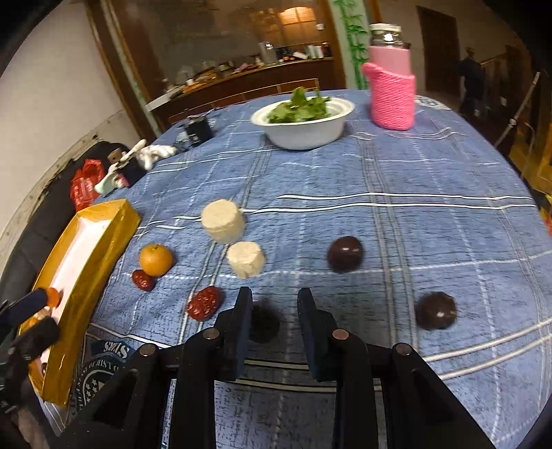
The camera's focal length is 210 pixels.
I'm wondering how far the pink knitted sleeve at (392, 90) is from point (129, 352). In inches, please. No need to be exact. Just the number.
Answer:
18
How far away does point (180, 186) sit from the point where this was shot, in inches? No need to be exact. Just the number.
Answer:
12
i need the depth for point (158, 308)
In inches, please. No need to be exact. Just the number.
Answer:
6
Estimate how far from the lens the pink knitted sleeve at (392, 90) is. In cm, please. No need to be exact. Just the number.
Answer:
22
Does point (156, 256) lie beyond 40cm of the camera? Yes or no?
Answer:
No
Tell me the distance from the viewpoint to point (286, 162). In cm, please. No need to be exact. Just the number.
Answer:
26
